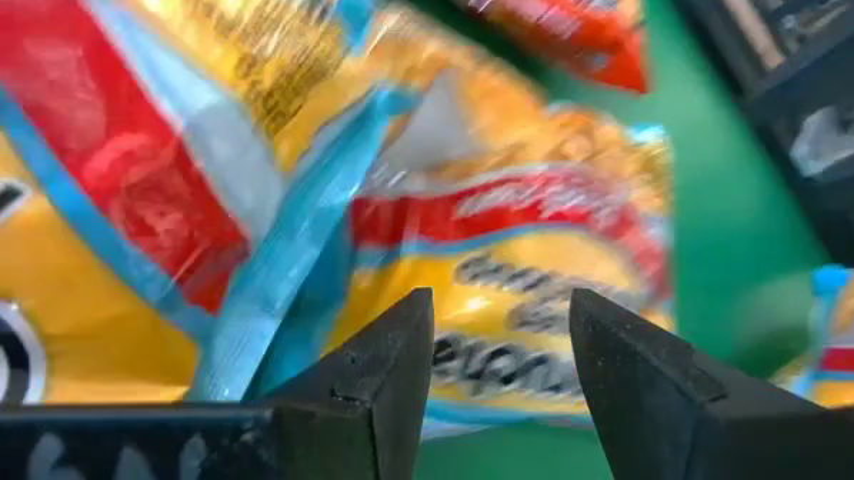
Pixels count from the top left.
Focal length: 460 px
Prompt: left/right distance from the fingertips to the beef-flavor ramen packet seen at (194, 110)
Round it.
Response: 5 centimetres left.

